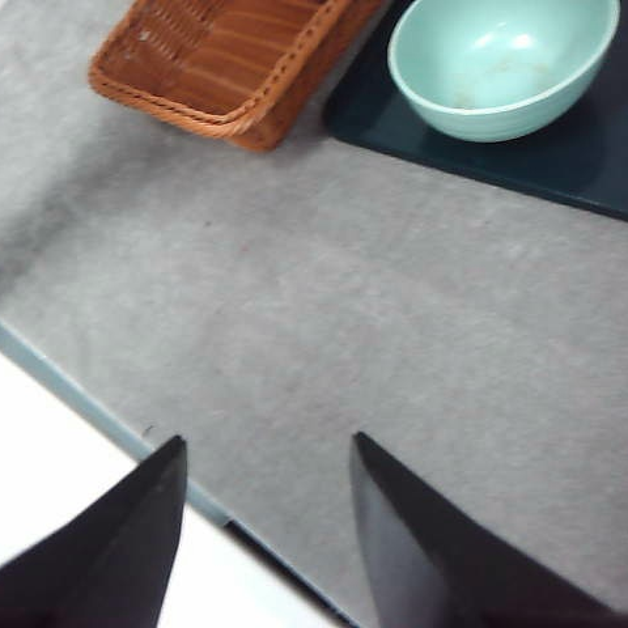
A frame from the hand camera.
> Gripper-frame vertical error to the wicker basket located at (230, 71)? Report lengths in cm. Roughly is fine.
up: 8
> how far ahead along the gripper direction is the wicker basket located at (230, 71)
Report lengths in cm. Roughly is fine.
43
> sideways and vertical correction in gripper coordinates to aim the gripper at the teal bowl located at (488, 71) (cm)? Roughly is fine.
right: 15, then up: 8
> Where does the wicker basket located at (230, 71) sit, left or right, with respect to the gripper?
left
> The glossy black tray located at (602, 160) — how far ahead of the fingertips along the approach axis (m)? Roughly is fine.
0.24
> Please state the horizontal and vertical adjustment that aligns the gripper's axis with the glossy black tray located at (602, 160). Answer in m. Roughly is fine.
right: 0.19, then up: 0.03
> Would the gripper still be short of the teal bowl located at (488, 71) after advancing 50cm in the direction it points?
no
